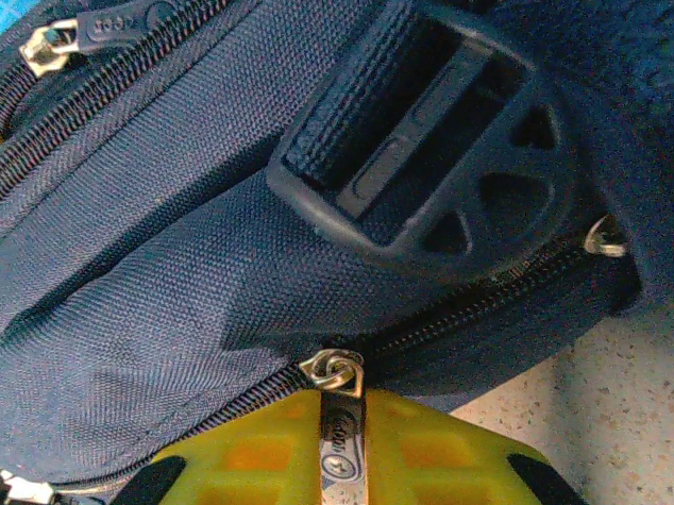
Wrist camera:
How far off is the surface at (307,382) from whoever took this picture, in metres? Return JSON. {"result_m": 0.090}
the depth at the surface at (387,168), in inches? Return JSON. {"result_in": 2.5}
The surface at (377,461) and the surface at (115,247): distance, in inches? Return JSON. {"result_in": 2.7}
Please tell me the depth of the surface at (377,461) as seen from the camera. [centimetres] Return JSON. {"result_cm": 6.4}
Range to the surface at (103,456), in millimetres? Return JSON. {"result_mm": 107}
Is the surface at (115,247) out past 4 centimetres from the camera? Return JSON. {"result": true}
